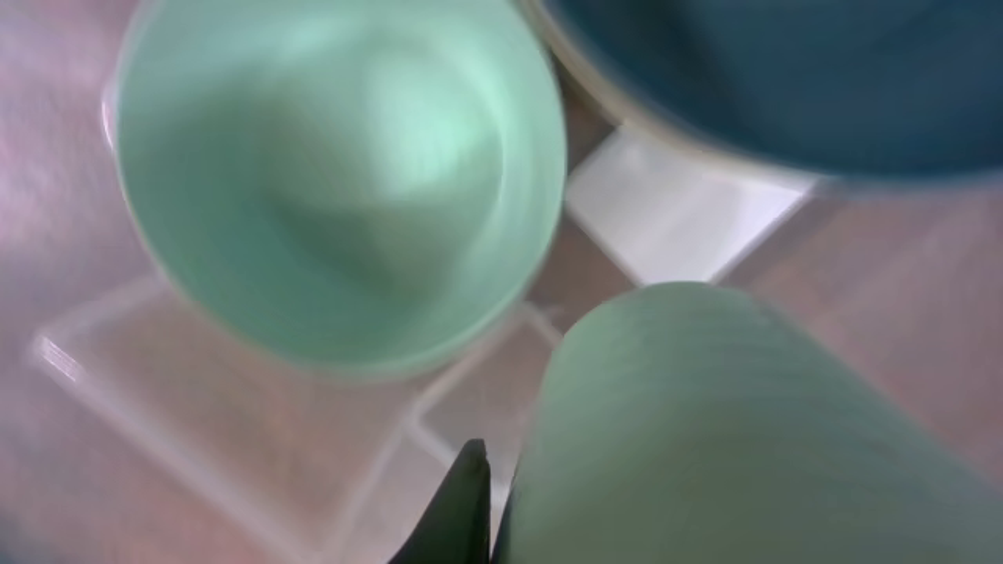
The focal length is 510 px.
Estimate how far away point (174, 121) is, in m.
0.146
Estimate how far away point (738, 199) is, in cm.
20.3
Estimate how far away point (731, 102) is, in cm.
15.2
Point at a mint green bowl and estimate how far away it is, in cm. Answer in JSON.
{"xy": [339, 126], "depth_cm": 17.6}
